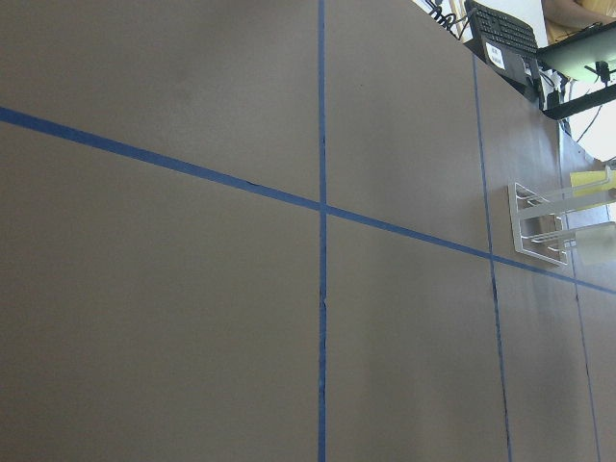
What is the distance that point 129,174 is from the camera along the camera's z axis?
354 millimetres

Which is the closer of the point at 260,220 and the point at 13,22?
the point at 13,22

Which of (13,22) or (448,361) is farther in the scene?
(448,361)

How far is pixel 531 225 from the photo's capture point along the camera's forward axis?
896 mm

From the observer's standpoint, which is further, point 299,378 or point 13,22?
point 299,378

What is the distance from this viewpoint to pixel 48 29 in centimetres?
33.2

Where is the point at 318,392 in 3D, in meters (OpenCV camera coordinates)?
(0.009, 0.157, 0.444)

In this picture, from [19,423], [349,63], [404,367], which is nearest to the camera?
[19,423]

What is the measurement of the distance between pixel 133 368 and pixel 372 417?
0.905 ft

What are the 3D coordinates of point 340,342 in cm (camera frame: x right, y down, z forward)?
(3.4, 11.6, 47.7)

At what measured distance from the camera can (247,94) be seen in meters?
0.453

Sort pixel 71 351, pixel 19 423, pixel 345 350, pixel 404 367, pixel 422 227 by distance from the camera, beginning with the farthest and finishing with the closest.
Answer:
pixel 422 227 → pixel 404 367 → pixel 345 350 → pixel 71 351 → pixel 19 423

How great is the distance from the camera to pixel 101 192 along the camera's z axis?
0.337 metres

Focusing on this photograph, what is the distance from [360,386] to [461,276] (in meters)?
0.275

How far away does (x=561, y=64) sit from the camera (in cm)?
109.4

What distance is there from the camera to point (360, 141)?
0.566m

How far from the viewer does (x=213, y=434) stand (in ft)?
1.187

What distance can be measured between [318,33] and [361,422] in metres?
0.454

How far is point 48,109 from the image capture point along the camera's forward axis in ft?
1.056

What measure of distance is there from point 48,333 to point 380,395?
349 millimetres

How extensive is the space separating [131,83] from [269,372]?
0.909 feet

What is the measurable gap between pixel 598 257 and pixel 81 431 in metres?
0.841

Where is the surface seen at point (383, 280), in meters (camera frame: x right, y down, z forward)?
(0.091, 0.057, 0.546)
